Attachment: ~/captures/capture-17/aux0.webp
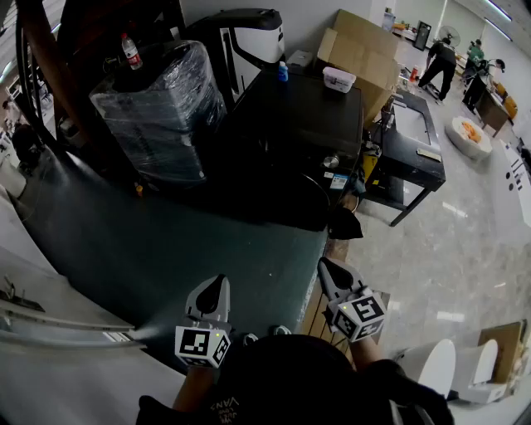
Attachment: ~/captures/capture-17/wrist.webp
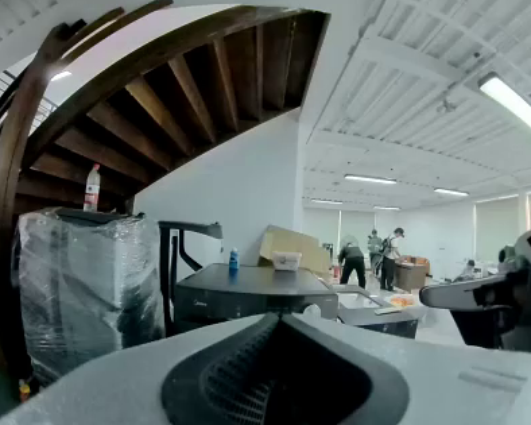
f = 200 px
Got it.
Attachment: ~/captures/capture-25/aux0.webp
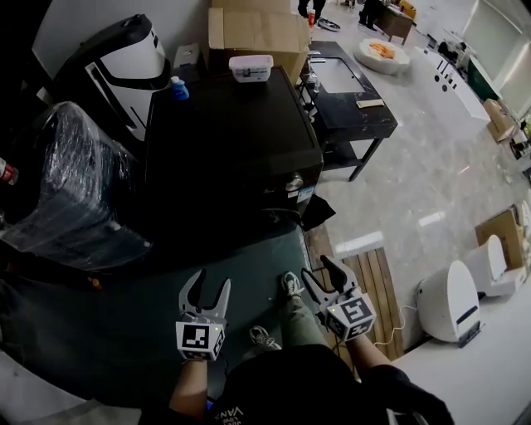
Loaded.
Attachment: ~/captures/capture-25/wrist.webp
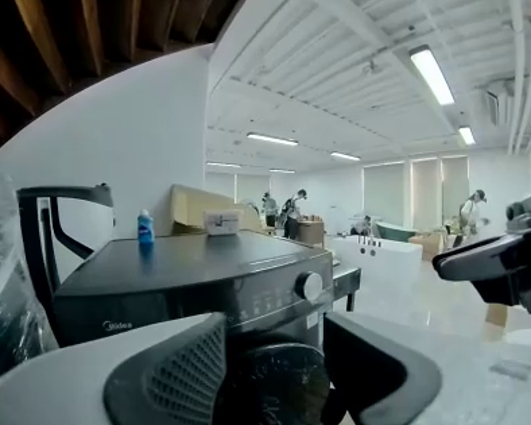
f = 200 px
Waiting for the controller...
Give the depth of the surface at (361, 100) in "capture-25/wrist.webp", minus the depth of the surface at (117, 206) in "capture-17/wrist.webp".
2.9 ft
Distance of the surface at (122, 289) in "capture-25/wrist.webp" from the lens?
about 0.9 ft
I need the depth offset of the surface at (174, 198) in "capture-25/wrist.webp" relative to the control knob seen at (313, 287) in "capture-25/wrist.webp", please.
about 2.2 ft
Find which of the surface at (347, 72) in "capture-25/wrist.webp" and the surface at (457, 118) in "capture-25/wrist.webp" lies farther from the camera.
the surface at (457, 118) in "capture-25/wrist.webp"
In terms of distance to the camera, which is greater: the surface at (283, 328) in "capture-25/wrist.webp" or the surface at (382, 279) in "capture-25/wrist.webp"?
the surface at (382, 279) in "capture-25/wrist.webp"
